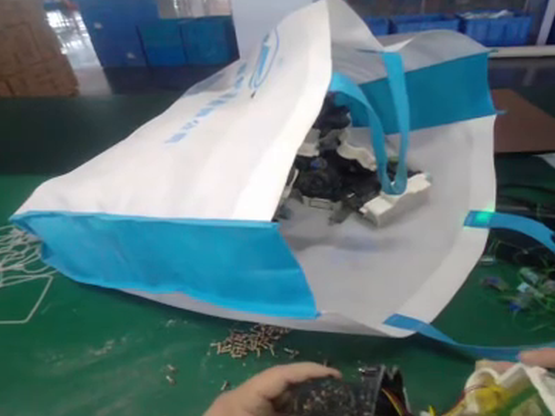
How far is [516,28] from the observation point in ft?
15.31

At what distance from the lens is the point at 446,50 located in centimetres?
46.9

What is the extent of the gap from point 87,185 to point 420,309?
0.35 metres

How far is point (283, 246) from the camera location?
270 mm

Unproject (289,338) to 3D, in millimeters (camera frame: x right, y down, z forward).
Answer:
(10, 156, 409)

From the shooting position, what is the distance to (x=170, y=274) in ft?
1.22

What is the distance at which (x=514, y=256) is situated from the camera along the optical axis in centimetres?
46.1

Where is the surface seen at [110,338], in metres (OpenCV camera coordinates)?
(-0.156, 0.161, 0.421)

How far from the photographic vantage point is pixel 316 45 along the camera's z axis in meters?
0.33

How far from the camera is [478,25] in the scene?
456.9cm

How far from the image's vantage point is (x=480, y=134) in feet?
1.62

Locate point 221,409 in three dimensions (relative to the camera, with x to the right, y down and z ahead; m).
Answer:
(-0.032, 0.152, 0.260)

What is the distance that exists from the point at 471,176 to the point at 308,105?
28.0cm

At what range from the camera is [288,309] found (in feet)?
0.97

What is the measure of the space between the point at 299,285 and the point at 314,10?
0.882 ft
